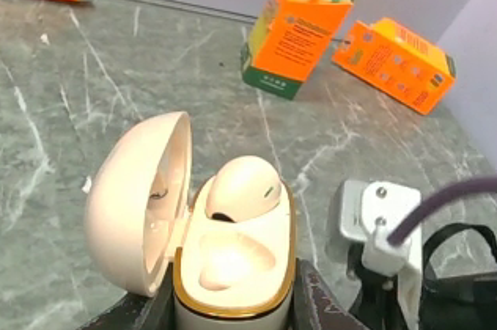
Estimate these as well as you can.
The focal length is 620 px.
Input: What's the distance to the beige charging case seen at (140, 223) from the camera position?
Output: approximately 10 cm
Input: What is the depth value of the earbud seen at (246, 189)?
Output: approximately 13 cm
